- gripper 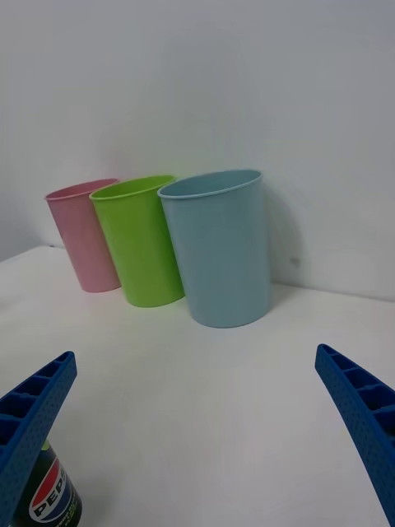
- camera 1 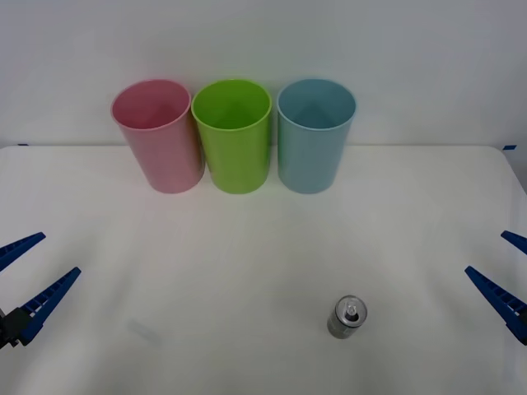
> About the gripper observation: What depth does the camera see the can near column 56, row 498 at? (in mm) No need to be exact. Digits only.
269
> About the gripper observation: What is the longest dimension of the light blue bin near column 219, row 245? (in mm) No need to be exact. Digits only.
266
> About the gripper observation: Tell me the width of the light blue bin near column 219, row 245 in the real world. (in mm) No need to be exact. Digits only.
147
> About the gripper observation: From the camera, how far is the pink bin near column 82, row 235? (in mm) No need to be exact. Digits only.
675
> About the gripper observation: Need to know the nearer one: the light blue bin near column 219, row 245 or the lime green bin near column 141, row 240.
light blue bin
